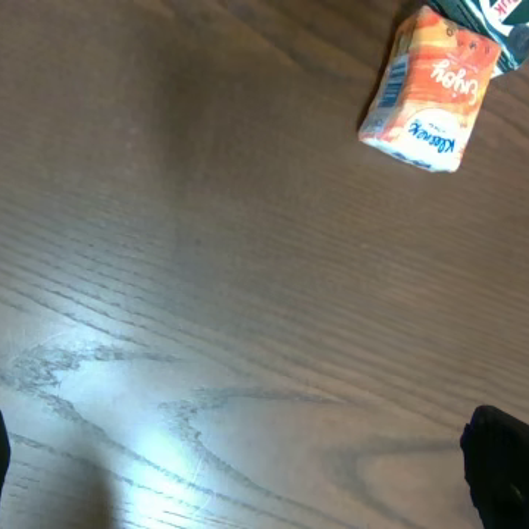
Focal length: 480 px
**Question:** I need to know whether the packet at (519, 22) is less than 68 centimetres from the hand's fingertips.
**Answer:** yes

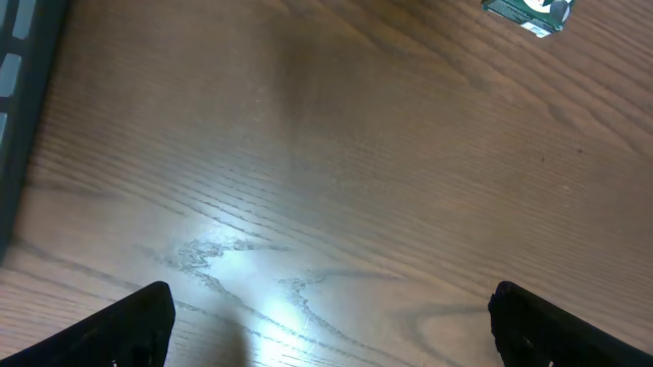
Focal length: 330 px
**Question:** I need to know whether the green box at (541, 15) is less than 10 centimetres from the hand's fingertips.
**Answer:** no

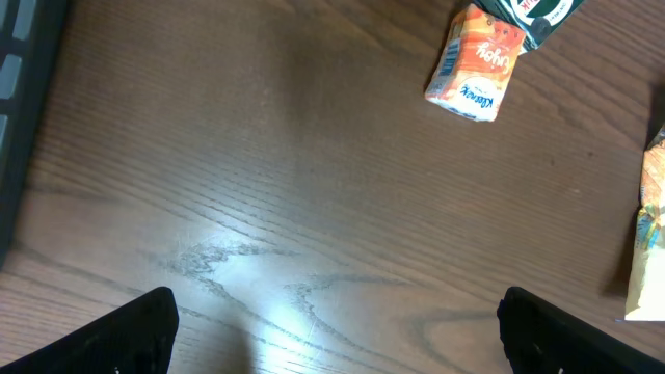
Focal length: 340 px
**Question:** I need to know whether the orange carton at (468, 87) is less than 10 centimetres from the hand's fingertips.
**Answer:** no

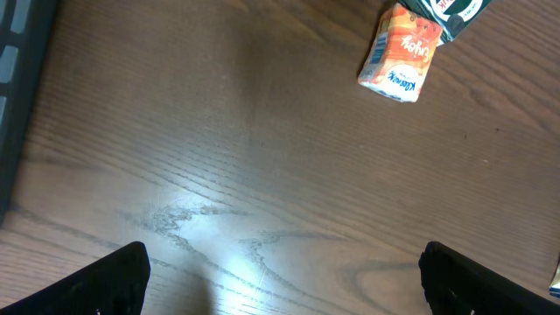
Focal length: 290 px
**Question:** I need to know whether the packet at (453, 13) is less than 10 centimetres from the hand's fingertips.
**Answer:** no

